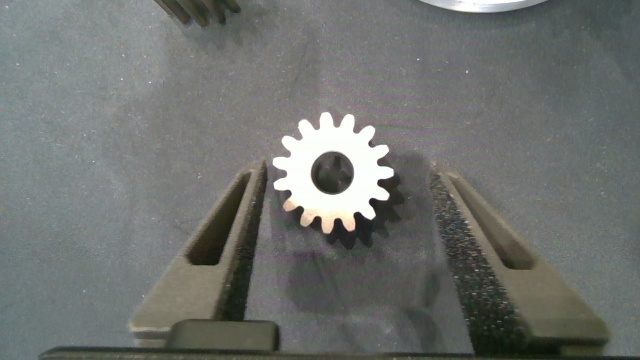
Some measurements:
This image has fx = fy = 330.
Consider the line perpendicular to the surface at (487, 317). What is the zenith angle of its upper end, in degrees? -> 85°.
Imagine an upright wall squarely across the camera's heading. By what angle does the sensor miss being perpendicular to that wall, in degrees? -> 2°.
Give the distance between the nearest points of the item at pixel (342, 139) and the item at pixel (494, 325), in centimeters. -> 1.6 centimetres.
